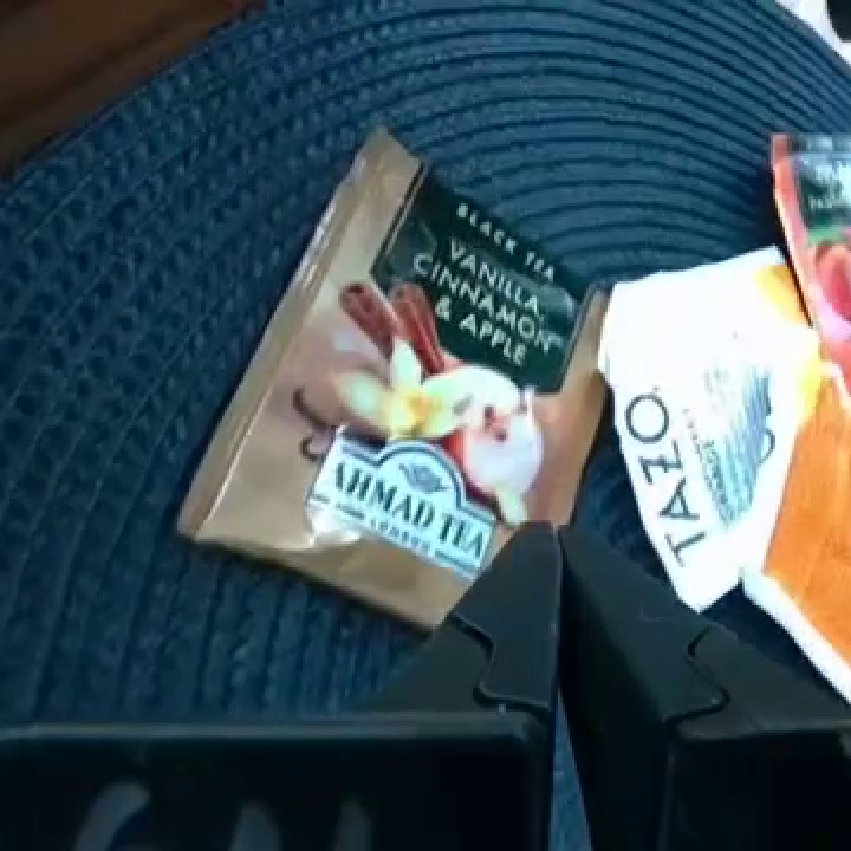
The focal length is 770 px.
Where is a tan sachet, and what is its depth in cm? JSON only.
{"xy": [400, 445], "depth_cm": 12.8}
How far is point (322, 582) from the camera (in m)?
0.119
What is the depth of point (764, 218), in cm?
19.5
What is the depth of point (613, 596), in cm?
8.1
